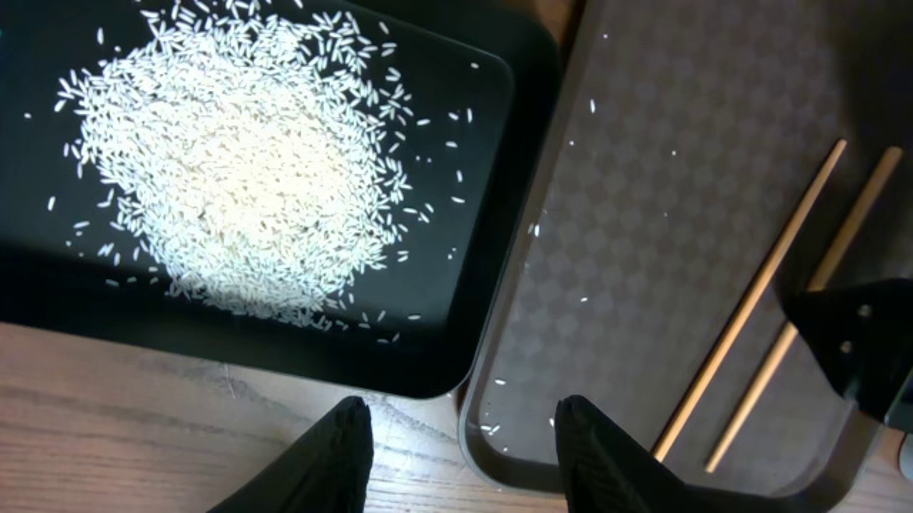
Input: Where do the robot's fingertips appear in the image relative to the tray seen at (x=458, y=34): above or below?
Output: below
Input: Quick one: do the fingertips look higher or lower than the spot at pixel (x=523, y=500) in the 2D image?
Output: higher
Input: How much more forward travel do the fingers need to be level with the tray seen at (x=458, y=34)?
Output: ~18.4 centimeters
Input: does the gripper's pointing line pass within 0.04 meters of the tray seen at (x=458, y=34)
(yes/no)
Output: no
